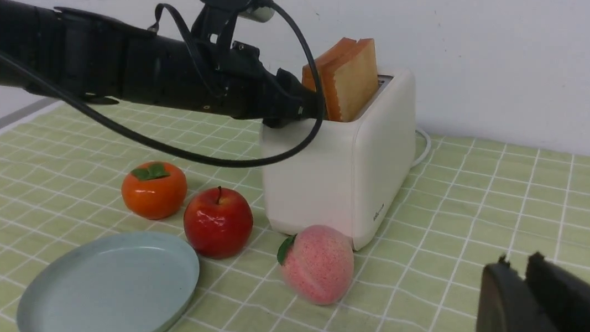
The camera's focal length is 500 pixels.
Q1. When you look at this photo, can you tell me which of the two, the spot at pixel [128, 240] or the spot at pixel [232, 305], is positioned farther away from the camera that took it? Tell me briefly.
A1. The spot at pixel [128, 240].

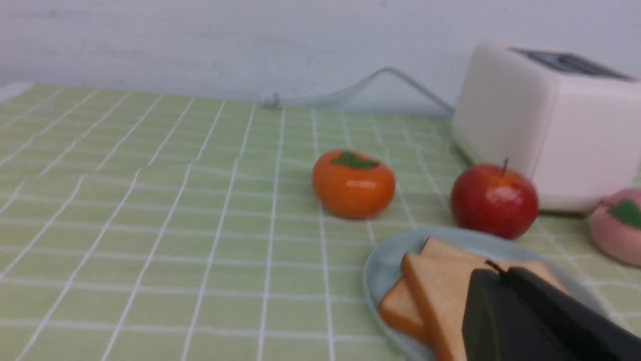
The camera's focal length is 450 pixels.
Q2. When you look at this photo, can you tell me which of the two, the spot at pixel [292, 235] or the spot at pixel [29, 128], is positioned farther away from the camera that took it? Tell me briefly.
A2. The spot at pixel [29, 128].

